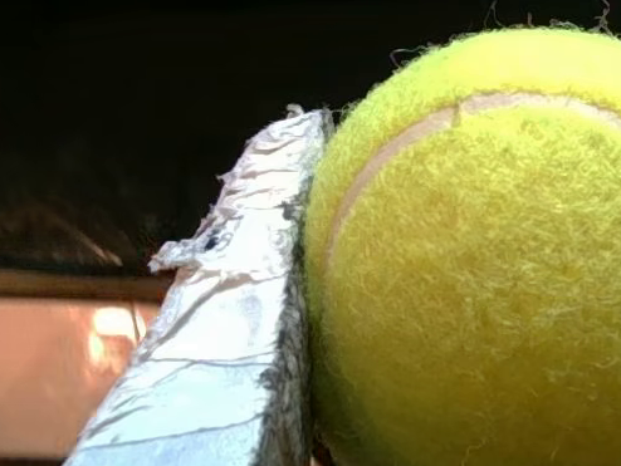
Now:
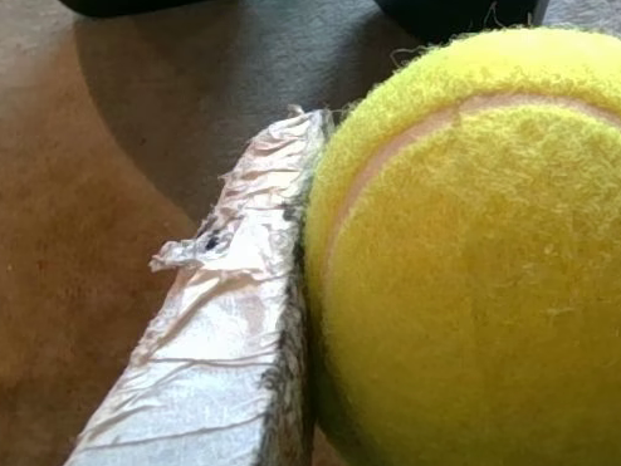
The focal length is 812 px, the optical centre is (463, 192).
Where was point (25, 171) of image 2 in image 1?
hidden
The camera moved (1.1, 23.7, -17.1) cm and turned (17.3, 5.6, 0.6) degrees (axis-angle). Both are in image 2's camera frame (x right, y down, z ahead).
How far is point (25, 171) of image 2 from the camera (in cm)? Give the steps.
Same point in image 1: hidden, so can't triangulate
Estimated depth: about 87.8 cm
